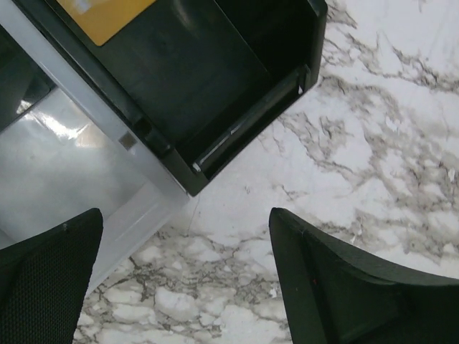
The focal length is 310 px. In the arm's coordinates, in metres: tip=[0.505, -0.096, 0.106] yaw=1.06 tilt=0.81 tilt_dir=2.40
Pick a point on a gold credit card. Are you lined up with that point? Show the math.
Gold credit card: pixel (102, 16)
Where the gripper would land, going straight down: (171, 198)
Gap right in the image ≈ -0.041 m
Gap up in the image ≈ 0.120 m
Image right, in the arm's axes = (cos(yaw), sin(yaw)) = (cos(1.06), sin(1.06)) = (0.489, 0.872)
Image up, in the arm's axes = (-sin(yaw), cos(yaw)) = (-0.872, 0.489)
Move = gap right * image right + gap up * image up = -0.041 * (0.489, 0.872) + 0.120 * (-0.872, 0.489) = (-0.125, 0.023) m
New position = tip + move = (0.505, -0.096) + (-0.125, 0.023) = (0.380, -0.073) m
Length of the move = sqrt((-0.125)^2 + 0.023^2) = 0.127 m
Lined up (within 0.02 m)? 0.127 >= 0.02, so no
